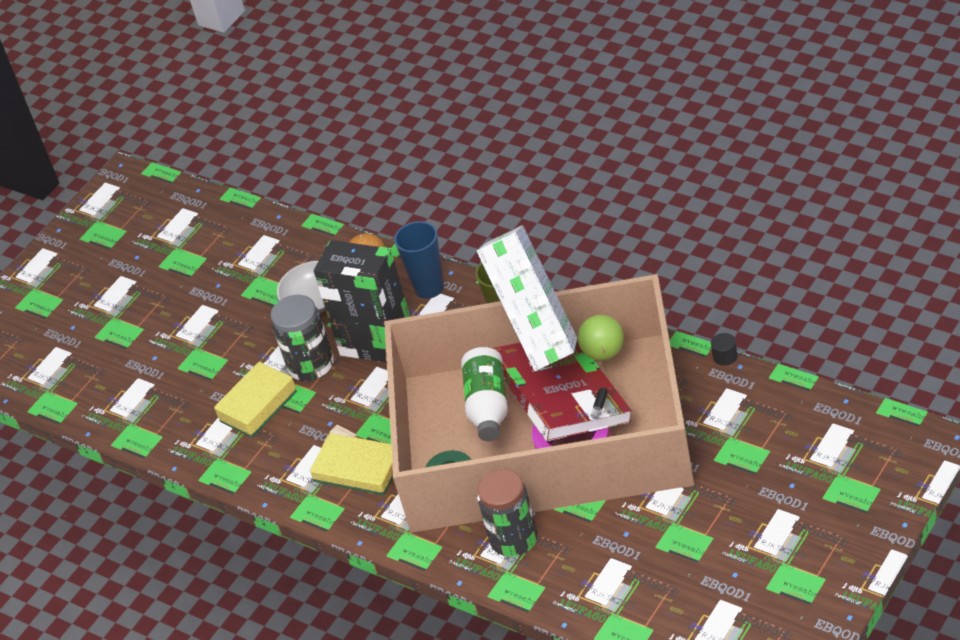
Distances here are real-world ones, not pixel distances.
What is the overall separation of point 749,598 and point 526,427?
1.477 feet

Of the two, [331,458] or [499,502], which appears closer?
[499,502]

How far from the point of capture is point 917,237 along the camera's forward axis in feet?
14.74

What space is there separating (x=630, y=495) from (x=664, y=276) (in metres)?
1.38

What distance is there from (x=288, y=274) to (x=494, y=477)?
0.64m

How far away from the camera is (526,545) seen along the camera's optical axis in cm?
315.7

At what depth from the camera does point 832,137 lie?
4729 mm

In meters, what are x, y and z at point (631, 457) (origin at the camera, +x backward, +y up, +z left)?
(-3.152, -0.187, -0.206)

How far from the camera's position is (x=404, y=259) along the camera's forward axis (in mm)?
3489

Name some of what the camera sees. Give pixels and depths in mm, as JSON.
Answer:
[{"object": "box", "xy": [528, 297], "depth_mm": 3103}, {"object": "book", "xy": [562, 392], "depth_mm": 3251}]

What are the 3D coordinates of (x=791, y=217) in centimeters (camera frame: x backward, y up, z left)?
(-459.0, 20.3, -61.6)

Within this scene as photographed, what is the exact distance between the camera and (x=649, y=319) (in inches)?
133.16

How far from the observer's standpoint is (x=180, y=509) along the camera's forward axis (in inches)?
170.66

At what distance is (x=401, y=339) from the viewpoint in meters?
3.38

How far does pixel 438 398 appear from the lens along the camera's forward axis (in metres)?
3.40

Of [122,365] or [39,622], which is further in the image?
[39,622]

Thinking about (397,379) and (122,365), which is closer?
(397,379)

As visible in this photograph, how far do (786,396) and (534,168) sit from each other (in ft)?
5.33
